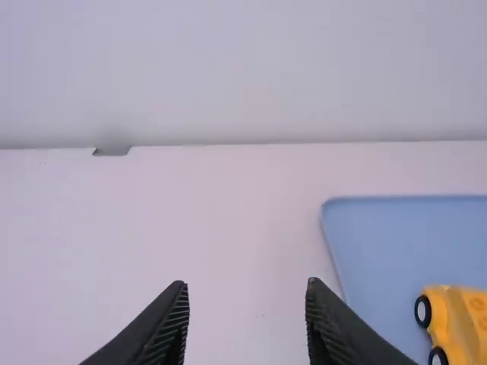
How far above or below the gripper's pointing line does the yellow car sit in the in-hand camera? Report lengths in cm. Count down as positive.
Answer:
13.7
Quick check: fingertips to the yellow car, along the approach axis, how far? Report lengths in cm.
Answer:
11.3
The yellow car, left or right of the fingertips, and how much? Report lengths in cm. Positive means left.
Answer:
-17.9
